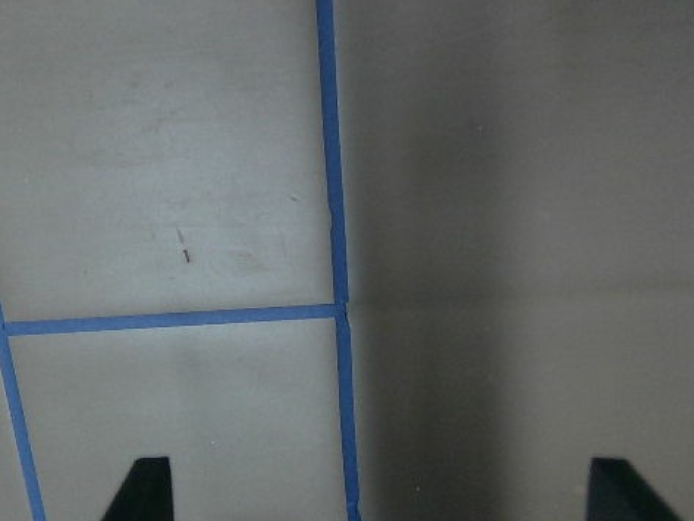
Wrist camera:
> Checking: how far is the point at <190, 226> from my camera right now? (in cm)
45.2 cm.
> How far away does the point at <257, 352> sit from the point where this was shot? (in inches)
18.8 in.
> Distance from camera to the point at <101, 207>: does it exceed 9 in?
Yep.
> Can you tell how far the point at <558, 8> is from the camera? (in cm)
41.6 cm.
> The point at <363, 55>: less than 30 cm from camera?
Nope.
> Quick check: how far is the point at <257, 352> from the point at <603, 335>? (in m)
0.238 m.
